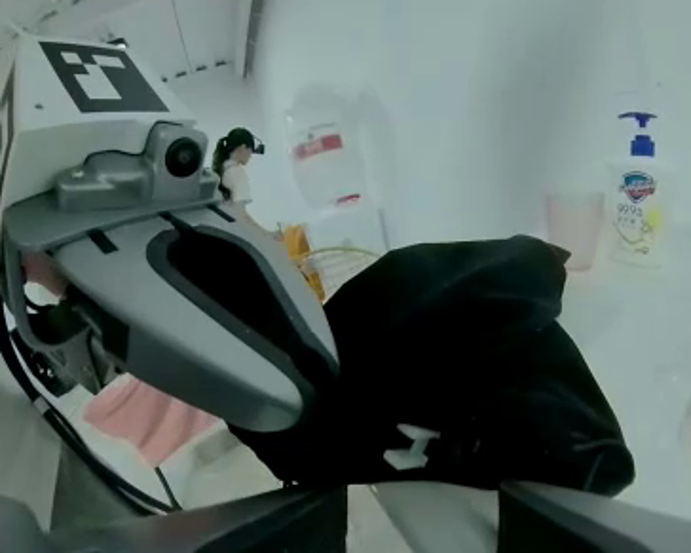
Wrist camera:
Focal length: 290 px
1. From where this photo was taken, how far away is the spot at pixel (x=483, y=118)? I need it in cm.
57.5
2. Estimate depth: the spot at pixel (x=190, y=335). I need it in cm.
8.6
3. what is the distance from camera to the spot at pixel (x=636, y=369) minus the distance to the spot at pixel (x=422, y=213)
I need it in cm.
-72.2
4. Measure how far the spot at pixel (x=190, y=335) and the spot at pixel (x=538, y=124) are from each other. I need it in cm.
62.0
